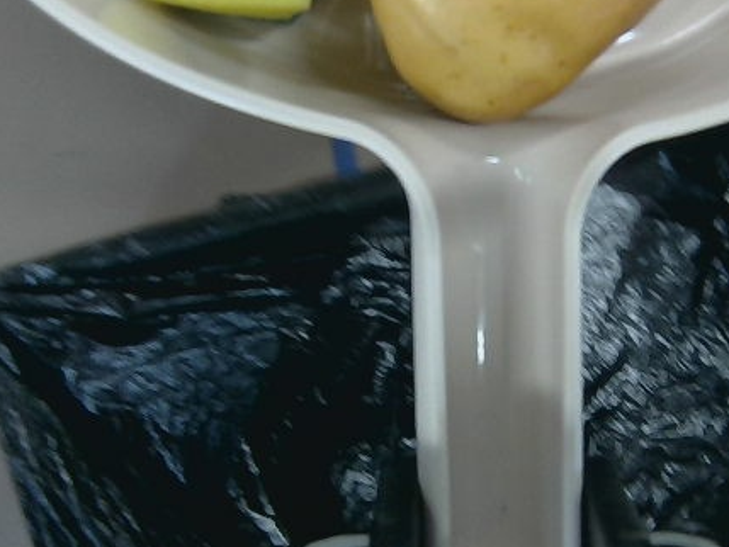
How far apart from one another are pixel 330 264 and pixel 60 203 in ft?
0.408

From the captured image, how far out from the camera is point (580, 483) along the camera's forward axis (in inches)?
5.35

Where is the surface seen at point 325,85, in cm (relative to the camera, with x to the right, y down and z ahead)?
(-0.9, -4.2, 18.3)

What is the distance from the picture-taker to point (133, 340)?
12.67 inches

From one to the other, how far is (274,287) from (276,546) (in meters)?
0.106

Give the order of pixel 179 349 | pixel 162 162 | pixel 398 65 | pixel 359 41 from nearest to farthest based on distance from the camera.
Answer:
pixel 398 65
pixel 359 41
pixel 179 349
pixel 162 162

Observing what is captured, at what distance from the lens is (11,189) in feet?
1.172

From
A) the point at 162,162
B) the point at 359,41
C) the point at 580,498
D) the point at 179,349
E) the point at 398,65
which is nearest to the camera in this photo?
the point at 580,498

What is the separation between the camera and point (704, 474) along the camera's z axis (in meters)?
0.335

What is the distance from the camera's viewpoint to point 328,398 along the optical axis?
1.073 ft

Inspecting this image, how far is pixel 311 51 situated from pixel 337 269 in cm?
14.3

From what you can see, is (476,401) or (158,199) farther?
(158,199)

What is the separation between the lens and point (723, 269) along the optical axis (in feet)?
1.085

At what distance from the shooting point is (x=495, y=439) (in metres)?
0.144

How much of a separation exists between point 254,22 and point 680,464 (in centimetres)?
26.1

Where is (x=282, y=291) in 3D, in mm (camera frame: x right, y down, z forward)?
(-32, 7, 324)

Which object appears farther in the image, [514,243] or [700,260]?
[700,260]

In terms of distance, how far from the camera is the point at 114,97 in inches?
14.01

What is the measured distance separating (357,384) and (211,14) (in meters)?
0.178

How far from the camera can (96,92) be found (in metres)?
0.356

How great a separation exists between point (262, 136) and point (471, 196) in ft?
0.736

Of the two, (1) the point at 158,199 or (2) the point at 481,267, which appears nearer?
(2) the point at 481,267

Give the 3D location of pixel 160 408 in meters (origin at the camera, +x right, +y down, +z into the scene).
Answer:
(-0.081, 0.054, 0.323)
